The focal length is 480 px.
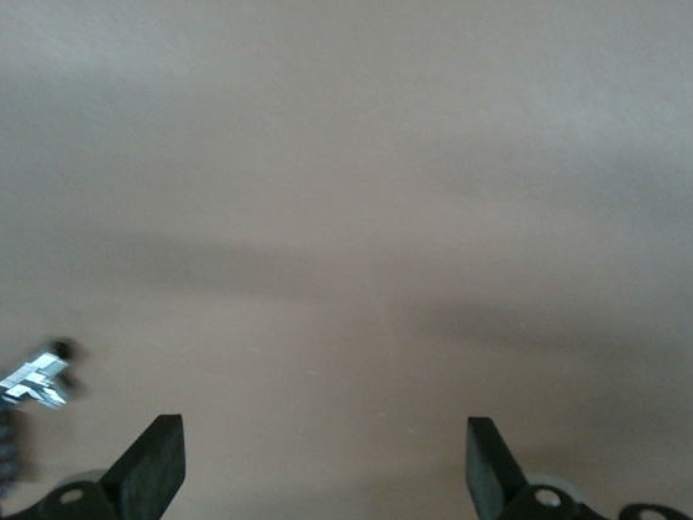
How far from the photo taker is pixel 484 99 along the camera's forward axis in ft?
0.902

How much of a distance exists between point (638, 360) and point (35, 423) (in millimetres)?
430

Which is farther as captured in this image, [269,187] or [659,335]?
[659,335]

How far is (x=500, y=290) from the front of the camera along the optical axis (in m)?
0.310

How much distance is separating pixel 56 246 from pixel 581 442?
387mm

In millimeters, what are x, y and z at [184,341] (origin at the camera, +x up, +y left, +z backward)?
(-55, 109, -325)

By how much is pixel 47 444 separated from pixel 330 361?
22.0cm

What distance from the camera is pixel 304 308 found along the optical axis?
31.6 cm

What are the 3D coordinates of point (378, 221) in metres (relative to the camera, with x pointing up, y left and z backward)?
(0.024, -0.020, -0.298)

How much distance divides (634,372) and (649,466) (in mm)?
85

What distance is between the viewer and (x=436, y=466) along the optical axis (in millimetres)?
353

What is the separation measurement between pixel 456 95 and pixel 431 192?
5.7 centimetres

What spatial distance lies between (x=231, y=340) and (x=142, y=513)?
20.3 cm

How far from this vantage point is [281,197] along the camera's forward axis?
0.294 m

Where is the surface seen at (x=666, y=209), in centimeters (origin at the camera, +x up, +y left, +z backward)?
(3.2, -20.0, -29.3)

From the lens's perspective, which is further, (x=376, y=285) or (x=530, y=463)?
(x=530, y=463)

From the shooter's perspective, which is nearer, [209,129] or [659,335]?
[209,129]

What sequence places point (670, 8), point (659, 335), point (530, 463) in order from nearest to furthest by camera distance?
point (670, 8) < point (659, 335) < point (530, 463)

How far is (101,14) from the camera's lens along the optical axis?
26.5 cm

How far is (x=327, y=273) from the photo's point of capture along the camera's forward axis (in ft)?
1.011

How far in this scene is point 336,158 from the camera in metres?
0.286

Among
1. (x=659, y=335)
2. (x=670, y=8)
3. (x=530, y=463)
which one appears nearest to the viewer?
(x=670, y=8)

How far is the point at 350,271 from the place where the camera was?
308 millimetres
